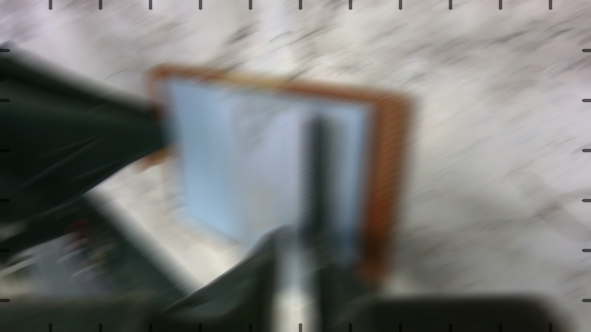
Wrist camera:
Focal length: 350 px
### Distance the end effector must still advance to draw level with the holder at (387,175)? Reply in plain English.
The remaining forward travel before the fingers are even with the holder at (387,175) is 0.9 centimetres.

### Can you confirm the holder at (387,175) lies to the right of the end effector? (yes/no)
yes

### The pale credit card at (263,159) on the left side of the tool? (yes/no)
yes

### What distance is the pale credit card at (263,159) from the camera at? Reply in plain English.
The camera is separated from the pale credit card at (263,159) by 16.5 centimetres.

